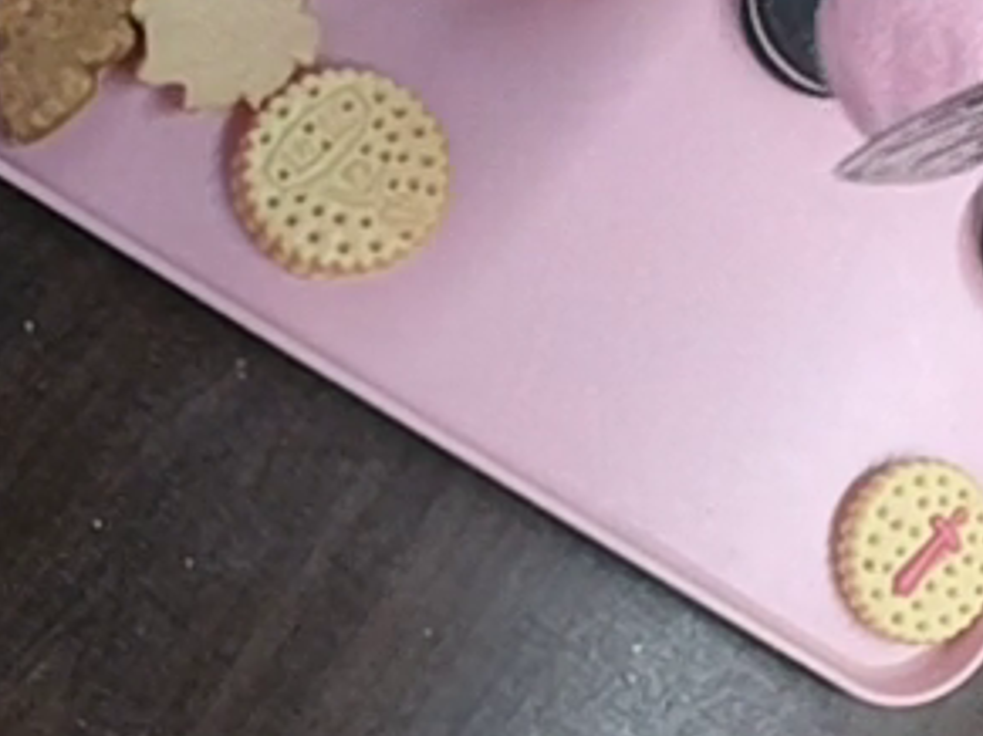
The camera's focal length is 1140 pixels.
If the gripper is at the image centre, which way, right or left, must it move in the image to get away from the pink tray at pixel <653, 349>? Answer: left
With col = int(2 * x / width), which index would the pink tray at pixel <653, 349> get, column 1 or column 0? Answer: column 1
